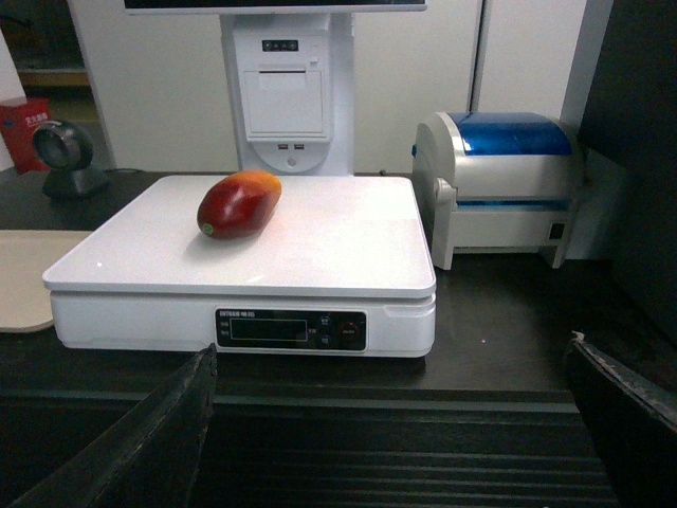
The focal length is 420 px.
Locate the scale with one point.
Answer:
(318, 238)

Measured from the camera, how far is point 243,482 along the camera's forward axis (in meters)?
0.440

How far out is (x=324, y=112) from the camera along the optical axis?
600mm

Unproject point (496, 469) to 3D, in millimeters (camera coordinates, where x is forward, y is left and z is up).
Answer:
(420, -148, -202)

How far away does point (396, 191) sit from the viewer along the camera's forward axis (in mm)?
556

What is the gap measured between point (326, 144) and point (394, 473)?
453mm

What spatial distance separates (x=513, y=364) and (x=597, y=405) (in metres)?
0.340

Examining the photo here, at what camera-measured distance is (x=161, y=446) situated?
0.249 feet

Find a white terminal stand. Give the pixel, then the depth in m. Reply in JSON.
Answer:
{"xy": [287, 95], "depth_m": 0.588}

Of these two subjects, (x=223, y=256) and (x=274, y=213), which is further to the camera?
(x=274, y=213)

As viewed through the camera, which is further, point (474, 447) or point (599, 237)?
point (599, 237)

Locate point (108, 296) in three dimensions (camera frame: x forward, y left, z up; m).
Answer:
(0.381, 0.213, -0.030)

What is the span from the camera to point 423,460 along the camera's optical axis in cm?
41.9

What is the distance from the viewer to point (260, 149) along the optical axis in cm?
64.9

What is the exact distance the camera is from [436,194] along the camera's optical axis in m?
0.513

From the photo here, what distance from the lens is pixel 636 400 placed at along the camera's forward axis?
0.077 meters

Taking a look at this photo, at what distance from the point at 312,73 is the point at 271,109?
0.248 ft

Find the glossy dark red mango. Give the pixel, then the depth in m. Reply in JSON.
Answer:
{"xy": [238, 204], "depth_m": 0.408}

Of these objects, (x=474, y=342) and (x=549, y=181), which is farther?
(x=549, y=181)
